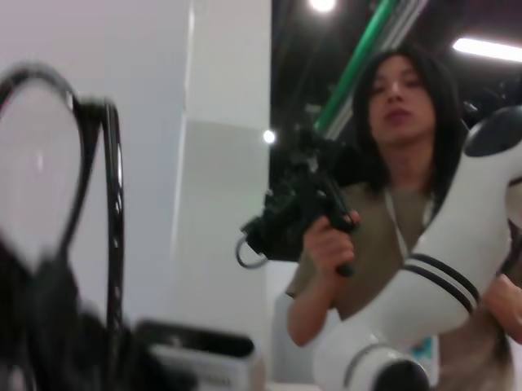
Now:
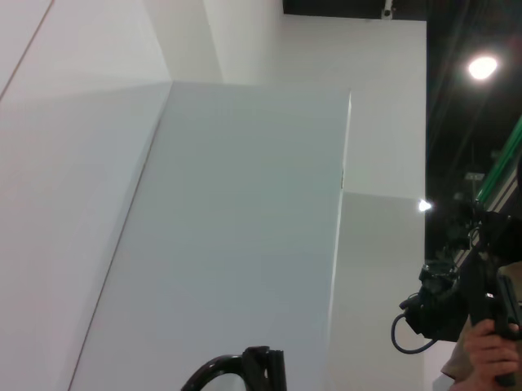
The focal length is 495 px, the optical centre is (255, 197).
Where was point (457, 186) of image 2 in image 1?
[298, 117]
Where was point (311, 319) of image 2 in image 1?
[151, 252]
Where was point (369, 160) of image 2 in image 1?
[216, 86]
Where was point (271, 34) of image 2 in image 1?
out of view
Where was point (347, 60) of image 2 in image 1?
out of view
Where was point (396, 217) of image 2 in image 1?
[241, 145]
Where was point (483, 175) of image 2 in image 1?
[320, 107]
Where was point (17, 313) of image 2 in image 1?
out of view
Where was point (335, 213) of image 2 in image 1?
[176, 138]
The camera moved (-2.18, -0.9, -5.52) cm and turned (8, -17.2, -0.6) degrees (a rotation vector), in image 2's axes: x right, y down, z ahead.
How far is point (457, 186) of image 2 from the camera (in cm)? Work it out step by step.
Same point in image 1: (298, 117)
Lens distortion: small
Corrected for the turn = (298, 117) rotated by (-8, 17.2, 0.6) degrees = (456, 185)
Shift in x = 456 - 457 = -1 px, too small to triangulate
Depth ≈ 455.1 cm
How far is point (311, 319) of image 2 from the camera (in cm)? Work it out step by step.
Same point in image 1: (151, 252)
Lens distortion: small
Corrected for the turn = (151, 252) rotated by (-8, 17.2, 0.6) degrees = (300, 322)
Shift in x = 300 - 311 = -11 px
Pixels from centre = 300 - 255 = 45 px
Depth = (focal length × move right - pixels from centre × move ahead) / shift = (495 × (-2.18) - 45 × (-5.52)) / (-11) = (-1079.1 - (-248.4)) / (-11) = -830.7 / (-11) = 75.5 cm
